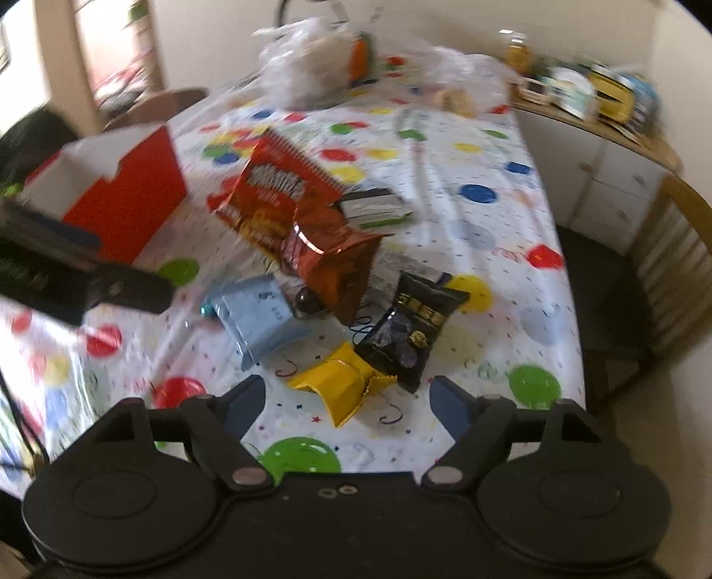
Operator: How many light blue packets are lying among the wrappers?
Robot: There is one light blue packet.
Operator: Tell me the distance between the camera and the brown bag at [334, 263]. (in centimetres) No need to be exact. Return JSON.
Robot: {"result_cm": 23}
Operator: Need depth of the cluttered cabinet at [592, 134] from the camera. (in centimetres) No need to be exact. Return JSON.
Robot: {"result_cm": 60}
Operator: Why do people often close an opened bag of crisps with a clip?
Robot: A clip keeps air and moisture out so the crisps stay crunchy.
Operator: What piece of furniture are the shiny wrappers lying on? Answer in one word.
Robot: Table
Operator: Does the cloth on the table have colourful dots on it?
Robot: Yes, the cloth is covered in dots of several colours.
Operator: How far from the camera would you say the red chip bag at [276, 196] is? (in centimetres) No need to be exact. Return JSON.
Robot: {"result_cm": 29}
Operator: the depth at the pale blue pack at [258, 316]? (in centimetres) No need to be exact. Return JSON.
Robot: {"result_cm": 25}
